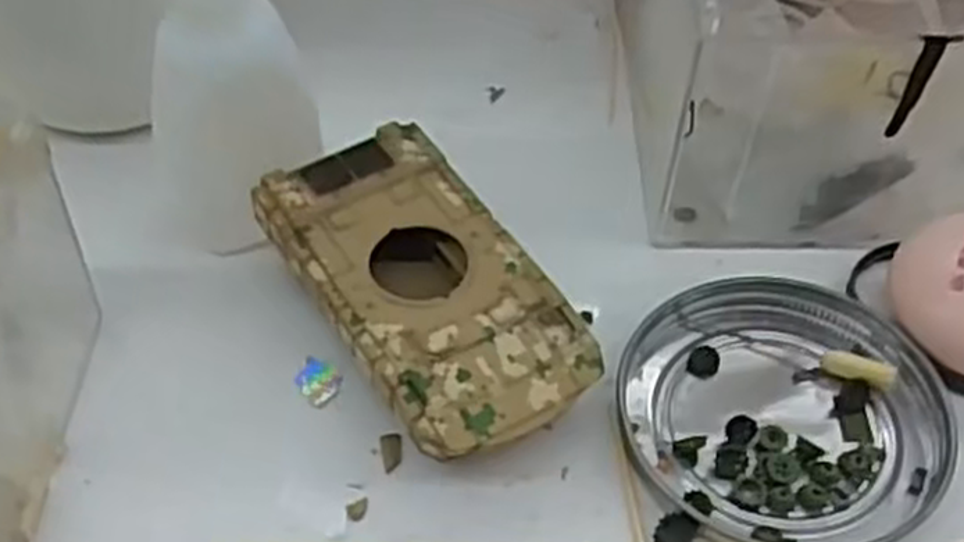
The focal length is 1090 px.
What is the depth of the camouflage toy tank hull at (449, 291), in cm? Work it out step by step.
Opposite edges: (333, 152), (533, 431)
Physical span ≈ 8.8 cm
Span in pixels = √((533 − 333)² + (431 − 152)²) = 343 px
Distance from the camera = focal length × physical span / span in pixels = 1090 × 8.8 / 343 = 28.0 cm
